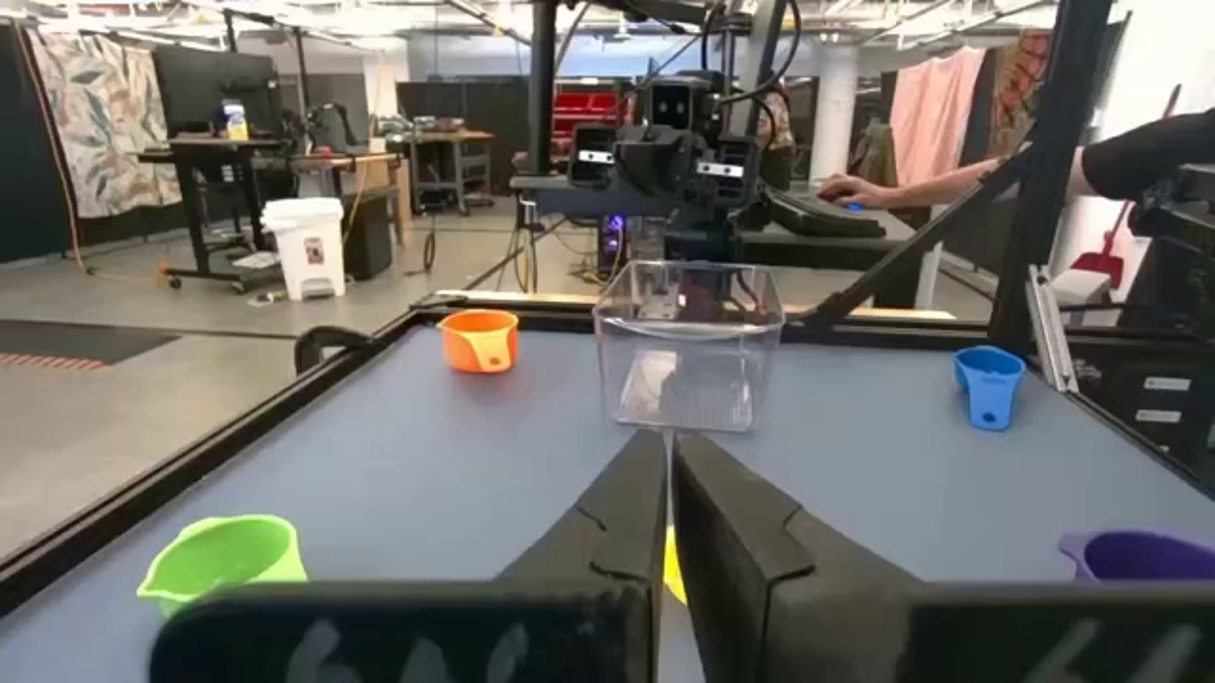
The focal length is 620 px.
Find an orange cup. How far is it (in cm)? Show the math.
Location: (479, 331)
Endpoints: (443, 341), (517, 341)
Size in pixels = 517 - 443 = 74 px
Actual size ~ 7.9 cm
Distance = focal length * actual size / size in pixels = 620 * 7.9 / 74 = 66.2 cm
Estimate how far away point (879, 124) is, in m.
3.871
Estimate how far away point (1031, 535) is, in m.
0.397
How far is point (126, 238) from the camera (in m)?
4.783
